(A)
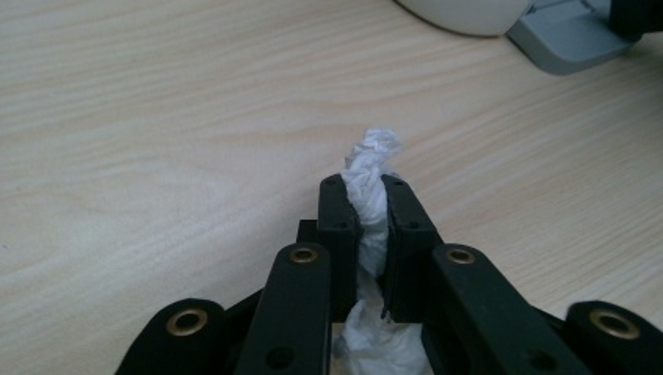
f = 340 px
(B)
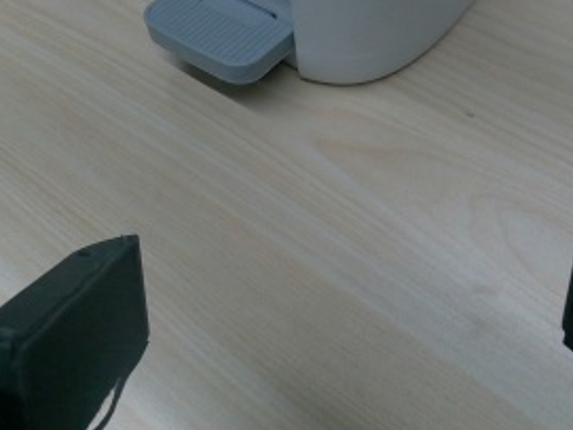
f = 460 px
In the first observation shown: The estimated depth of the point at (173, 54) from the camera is one hundred sixty-four millimetres.
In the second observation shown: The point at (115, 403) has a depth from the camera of one hundred sixty-six millimetres.
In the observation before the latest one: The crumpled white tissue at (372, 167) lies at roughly one hundred six millimetres from the camera.
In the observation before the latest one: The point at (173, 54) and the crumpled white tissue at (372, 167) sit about one hundred twenty-two millimetres from each other.
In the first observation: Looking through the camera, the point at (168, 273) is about one hundred thirteen millimetres away.
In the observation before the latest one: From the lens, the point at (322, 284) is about sixty-four millimetres away.
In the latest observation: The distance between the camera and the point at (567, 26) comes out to two hundred forty-four millimetres.
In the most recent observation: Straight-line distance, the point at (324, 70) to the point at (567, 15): one hundred forty-eight millimetres.
